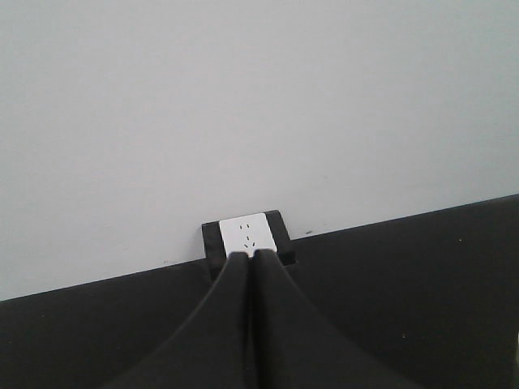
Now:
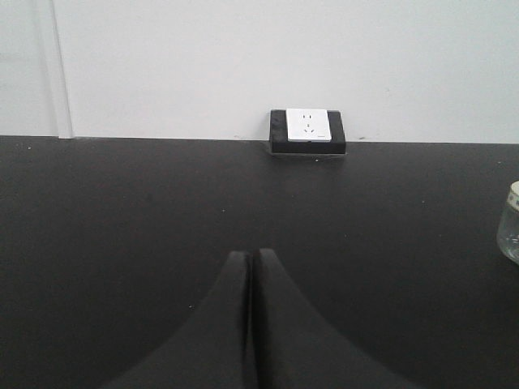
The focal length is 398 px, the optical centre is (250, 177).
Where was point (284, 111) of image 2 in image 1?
[217, 224]
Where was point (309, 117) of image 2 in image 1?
[247, 226]
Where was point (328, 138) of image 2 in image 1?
[274, 249]
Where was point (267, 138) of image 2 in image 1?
[203, 257]
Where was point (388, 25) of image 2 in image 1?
[311, 113]
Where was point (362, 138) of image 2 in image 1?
[309, 233]
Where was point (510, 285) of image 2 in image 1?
out of view
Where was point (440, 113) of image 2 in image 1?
[384, 189]
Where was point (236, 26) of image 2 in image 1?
[141, 142]
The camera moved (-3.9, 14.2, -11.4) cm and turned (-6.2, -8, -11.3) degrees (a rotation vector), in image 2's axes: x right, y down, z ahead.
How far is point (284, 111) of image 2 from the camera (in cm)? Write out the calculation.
In image 1: (217, 224)
Lens distortion: small
With the camera's turn undone = (217, 224) rotated by (6.2, 8, 11.3) degrees = (268, 179)
Disparity in y = 179 − 111 = 68 px
Pixels from centre = 179 − 177 = 2 px
Depth = (focal length × move down − pixels from centre × move ahead) ÷ disparity = (398 × 14.2 − 2 × (-11.4)) ÷ 68 = (5651.6 − (-22.8)) ÷ 68 = 5674.4 ÷ 68 = 83.4 cm
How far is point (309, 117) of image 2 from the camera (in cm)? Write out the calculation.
In image 1: (247, 226)
Lens distortion: small
With the camera's turn undone = (247, 226) rotated by (6.2, 8, 11.3) degrees = (297, 187)
Disparity in y = 187 − 117 = 70 px
Pixels from centre = 187 − 177 = 10 px
Depth = (focal length × move down − pixels from centre × move ahead) ÷ disparity = (398 × 14.2 − 10 × (-11.4)) ÷ 70 = (5651.6 − (-114)) ÷ 70 = 5765.6 ÷ 70 = 82.4 cm
